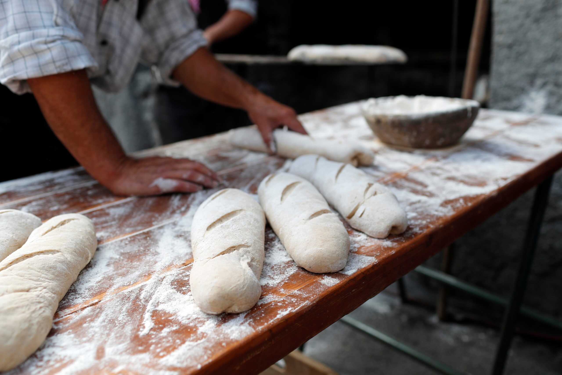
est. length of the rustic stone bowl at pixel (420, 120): 9.9 in.
